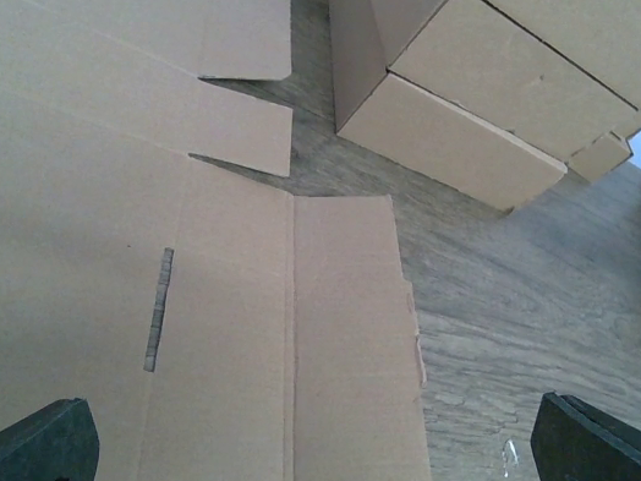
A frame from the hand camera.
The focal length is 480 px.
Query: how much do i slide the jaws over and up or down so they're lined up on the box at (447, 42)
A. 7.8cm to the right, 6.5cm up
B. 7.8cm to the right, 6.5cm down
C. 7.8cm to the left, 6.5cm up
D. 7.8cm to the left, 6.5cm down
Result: A
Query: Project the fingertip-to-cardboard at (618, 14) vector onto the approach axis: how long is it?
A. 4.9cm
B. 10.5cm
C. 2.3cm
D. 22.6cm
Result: D
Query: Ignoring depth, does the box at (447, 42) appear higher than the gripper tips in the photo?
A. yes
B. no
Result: A
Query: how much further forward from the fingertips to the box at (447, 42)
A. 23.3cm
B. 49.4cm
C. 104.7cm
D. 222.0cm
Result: A
